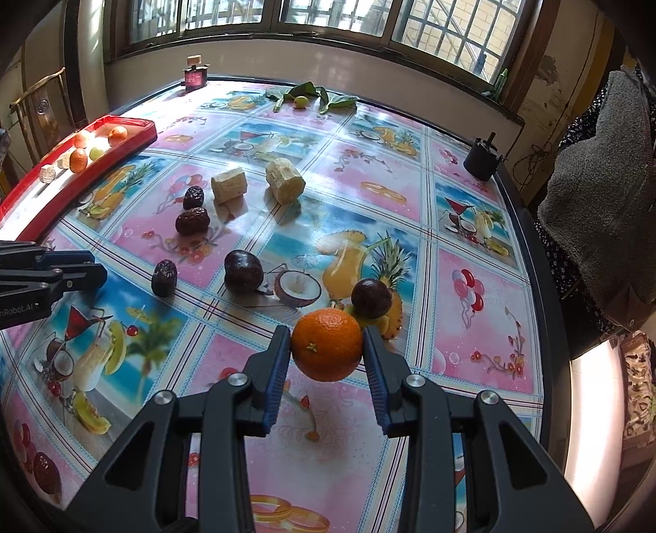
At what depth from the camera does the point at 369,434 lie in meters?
0.127

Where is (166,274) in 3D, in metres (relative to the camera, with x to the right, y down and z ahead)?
(-0.107, 0.003, 0.146)

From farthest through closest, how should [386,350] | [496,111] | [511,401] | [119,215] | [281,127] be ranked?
[496,111] > [281,127] > [119,215] > [511,401] > [386,350]

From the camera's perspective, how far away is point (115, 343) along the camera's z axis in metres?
0.124

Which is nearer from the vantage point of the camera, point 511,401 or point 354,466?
point 354,466

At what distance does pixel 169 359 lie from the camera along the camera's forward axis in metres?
0.131

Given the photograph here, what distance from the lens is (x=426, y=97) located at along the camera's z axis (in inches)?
35.96

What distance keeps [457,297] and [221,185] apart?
22.8 cm

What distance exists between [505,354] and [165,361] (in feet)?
0.870

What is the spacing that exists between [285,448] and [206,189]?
0.759 ft

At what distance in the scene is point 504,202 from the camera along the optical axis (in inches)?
13.32

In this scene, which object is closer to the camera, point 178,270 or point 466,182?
point 178,270

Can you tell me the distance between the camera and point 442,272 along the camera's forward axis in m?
0.214

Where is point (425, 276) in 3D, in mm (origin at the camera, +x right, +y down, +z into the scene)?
(87, 6, 207)

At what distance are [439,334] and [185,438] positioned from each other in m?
0.178

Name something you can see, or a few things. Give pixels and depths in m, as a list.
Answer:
- mandarin (327, 345): 0.103 m

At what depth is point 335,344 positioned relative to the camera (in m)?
0.103

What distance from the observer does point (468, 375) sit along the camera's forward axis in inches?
6.21
